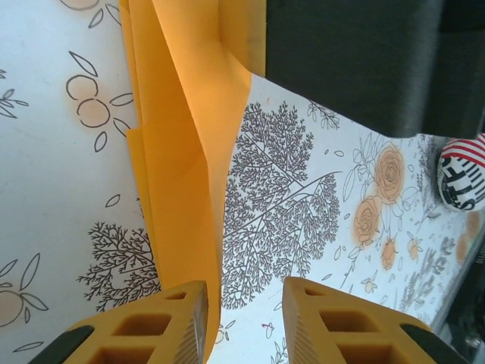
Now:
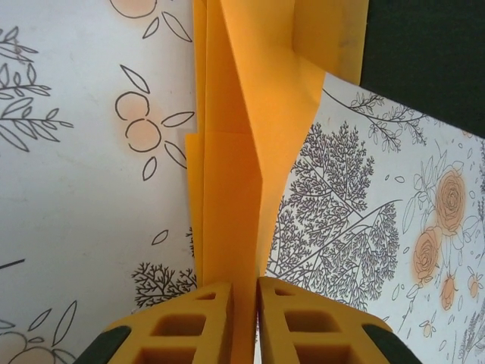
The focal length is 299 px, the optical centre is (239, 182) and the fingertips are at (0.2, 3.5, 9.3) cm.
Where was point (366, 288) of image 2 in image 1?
[308, 249]
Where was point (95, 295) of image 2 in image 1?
[55, 249]
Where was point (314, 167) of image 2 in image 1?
[255, 141]
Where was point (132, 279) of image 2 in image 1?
[89, 236]
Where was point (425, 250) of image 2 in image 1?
[365, 217]
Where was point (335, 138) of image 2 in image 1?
[274, 116]
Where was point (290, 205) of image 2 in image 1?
[233, 175]
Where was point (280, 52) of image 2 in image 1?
[209, 45]
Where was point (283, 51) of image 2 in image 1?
[212, 44]
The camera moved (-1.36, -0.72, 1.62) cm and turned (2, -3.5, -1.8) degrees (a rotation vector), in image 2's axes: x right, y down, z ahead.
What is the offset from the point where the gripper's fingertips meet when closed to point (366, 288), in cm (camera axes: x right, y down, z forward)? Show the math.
Same point in image 1: (308, 249)
Lens distortion: small
With the camera's turn undone = (308, 249) rotated by (-2, 3.5, 1.8) degrees = (326, 264)
Shift in x = 326 - 366 = -40 px
Pixels from centre = 326 - 239 = 87 px
Depth = (focal length * move right - pixels from centre * move ahead) / shift = (299 * (-1.36) - 87 * 1.62) / (-40) = (-406.64 - 140.94) / (-40) = -547.58 / (-40) = 13.7 cm
Right of the camera = (x - centre x) * depth / focal length = (366 - 239) * 13.7 / 299 = 5.8 cm
Down from the camera = (y - centre y) * depth / focal length = (288 - 182) * 13.7 / 299 = 4.9 cm
From the fingertips = (right, down, depth) - fingertips = (5.8, 4.9, 13.7) - (0.2, 3.5, 9.3) = (5.6, 1.4, 4.4) cm
Is that point where the fingertips would close? no
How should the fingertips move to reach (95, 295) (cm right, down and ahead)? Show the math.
Same point in image 1: (55, 249)
Lens distortion: small
With the camera's turn undone = (55, 249) rotated by (-2, 3.5, 1.8) degrees = (76, 252)
Shift in y = 252 - 295 = -43 px
Pixels from centre = 252 - 182 = 70 px
Depth = (focal length * move down - pixels from centre * move ahead) / shift = (299 * (-0.72) - 70 * 1.62) / (-43) = (-215.28 - 113.4) / (-43) = -328.68 / (-43) = 7.6 cm
Right of the camera = (x - centre x) * depth / focal length = (95 - 239) * 7.6 / 299 = -3.7 cm
Down from the camera = (y - centre y) * depth / focal length = (295 - 182) * 7.6 / 299 = 2.9 cm
From the fingertips = (right, down, depth) - fingertips = (-3.7, 2.9, 7.6) - (0.2, 3.5, 9.3) = (-3.9, -0.6, -1.7) cm
Is that point where the fingertips would close? maybe
